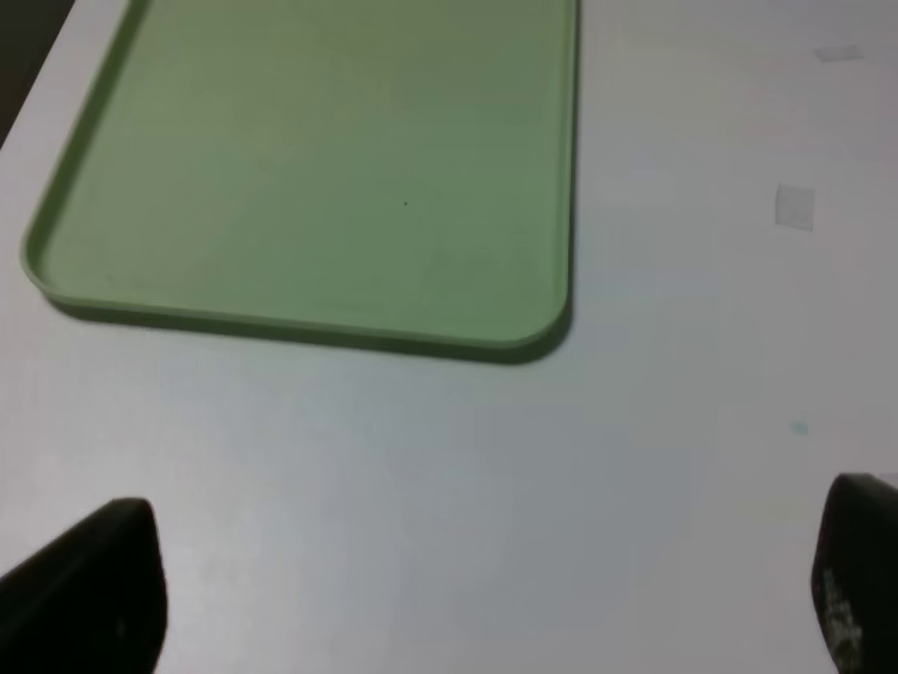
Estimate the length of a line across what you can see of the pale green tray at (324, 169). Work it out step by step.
Actual size ≈ 26.6 cm
Edge pixels: (59, 165), (573, 182)
Apparent size = sqrt((573 - 59)^2 + (182 - 165)^2) = 514 px
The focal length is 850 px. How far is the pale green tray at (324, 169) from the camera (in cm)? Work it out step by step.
Depth = focal length * actual size / apparent size = 850 * 26.6 / 514 = 44.0 cm
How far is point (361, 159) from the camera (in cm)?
45.7
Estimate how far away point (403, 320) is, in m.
0.41
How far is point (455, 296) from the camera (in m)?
0.41
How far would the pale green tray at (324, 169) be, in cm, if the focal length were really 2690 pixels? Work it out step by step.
Depth = focal length * actual size / apparent size = 2690 * 26.6 / 514 = 139.2 cm
